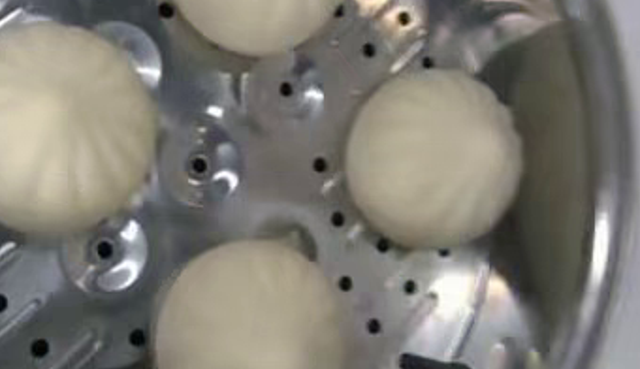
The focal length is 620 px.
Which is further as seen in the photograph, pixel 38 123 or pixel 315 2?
pixel 315 2

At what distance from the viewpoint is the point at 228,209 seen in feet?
0.830

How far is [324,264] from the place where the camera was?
264mm

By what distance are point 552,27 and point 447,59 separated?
0.047 metres

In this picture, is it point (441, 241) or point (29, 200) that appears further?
point (441, 241)

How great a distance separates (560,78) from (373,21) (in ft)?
0.269

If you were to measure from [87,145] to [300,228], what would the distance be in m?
0.099

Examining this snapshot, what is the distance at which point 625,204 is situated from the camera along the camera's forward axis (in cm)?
23.3

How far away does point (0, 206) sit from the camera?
19.4 centimetres

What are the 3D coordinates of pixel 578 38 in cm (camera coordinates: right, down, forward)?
(9.6, -5.4, 24.7)

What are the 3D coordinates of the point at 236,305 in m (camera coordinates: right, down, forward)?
(-0.028, 0.040, 0.202)

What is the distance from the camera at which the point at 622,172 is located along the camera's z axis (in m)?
0.235

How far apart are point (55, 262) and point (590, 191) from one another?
0.664ft

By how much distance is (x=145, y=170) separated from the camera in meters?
0.219

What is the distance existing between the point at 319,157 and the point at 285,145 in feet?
0.051

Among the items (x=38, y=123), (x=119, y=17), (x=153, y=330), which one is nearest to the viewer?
(x=38, y=123)

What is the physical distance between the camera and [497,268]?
271 millimetres

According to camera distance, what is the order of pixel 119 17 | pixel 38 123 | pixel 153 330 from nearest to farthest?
pixel 38 123 → pixel 153 330 → pixel 119 17

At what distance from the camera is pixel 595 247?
234 millimetres

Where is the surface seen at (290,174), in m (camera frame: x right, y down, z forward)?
(-0.013, -0.004, 0.263)

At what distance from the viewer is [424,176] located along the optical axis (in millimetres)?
244

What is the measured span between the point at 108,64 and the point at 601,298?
0.627 feet

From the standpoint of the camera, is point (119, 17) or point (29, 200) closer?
point (29, 200)
